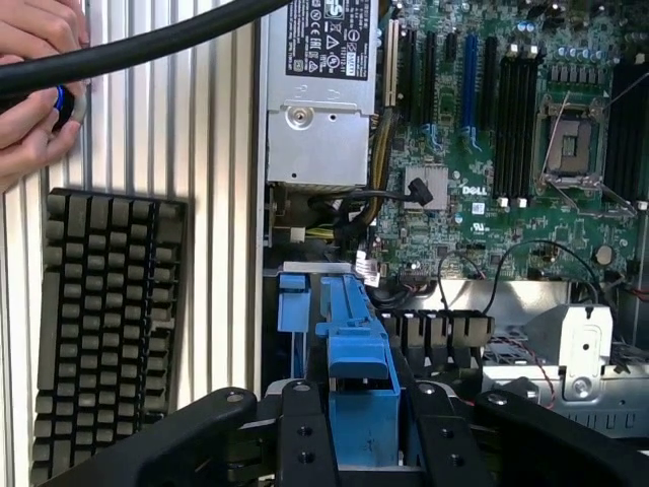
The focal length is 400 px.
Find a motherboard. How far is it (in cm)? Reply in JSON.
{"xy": [521, 95], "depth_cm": 40.5}
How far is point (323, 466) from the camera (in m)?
0.076
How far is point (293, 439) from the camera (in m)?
0.084
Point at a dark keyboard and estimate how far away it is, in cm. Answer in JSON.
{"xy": [114, 248], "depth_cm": 37.0}
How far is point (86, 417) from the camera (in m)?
0.382
